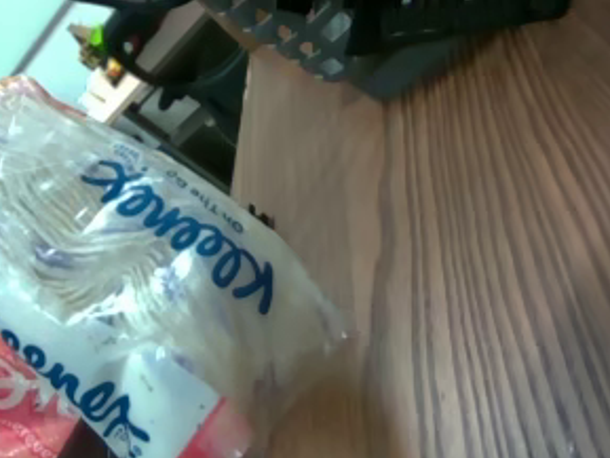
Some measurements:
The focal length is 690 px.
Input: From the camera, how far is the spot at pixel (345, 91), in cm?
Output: 60
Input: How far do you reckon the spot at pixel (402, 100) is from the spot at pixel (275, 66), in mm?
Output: 300
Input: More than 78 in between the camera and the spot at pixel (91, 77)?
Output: Yes.
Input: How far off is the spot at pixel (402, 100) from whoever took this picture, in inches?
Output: 20
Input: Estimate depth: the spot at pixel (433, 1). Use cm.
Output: 27
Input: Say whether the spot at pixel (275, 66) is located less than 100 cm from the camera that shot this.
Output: Yes.
